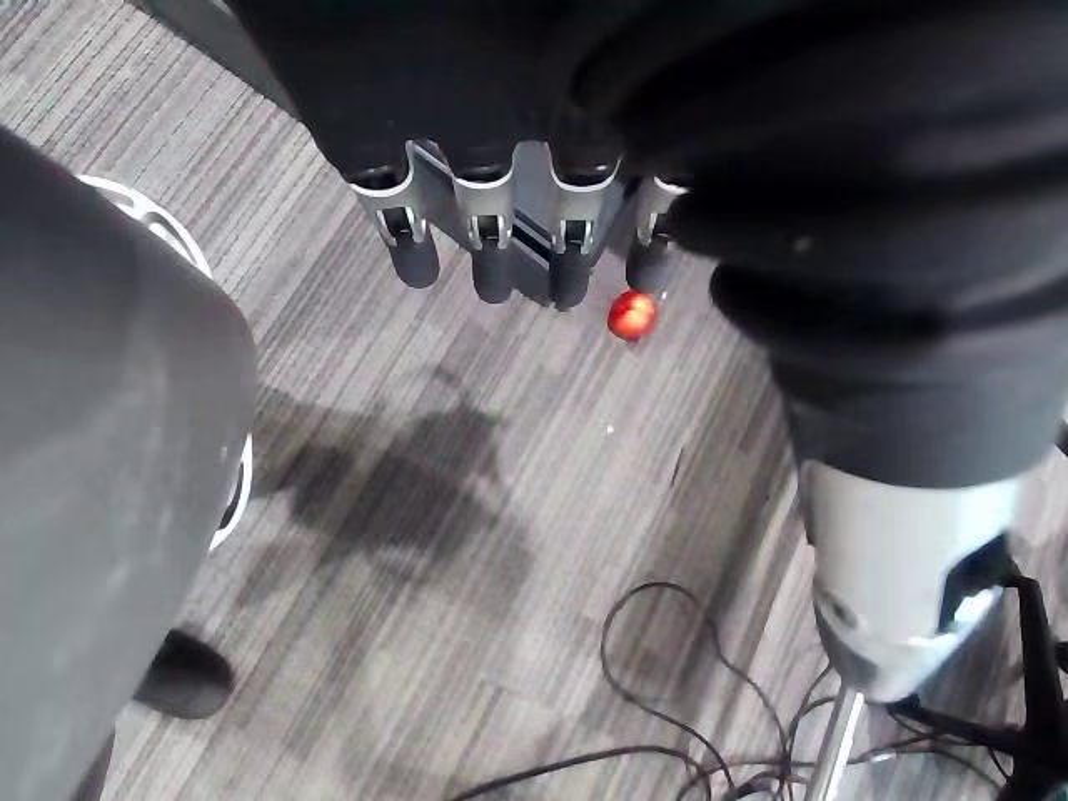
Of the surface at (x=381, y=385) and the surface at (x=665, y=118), the surface at (x=381, y=385) is lower.
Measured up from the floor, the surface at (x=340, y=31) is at 54 cm.
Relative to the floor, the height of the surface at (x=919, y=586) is 54 cm.
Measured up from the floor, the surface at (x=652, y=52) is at 56 cm.
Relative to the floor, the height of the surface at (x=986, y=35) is 58 cm.
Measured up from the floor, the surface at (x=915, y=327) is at 57 cm.
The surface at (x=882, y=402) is 56 cm above the floor.
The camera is 61 cm above the floor.
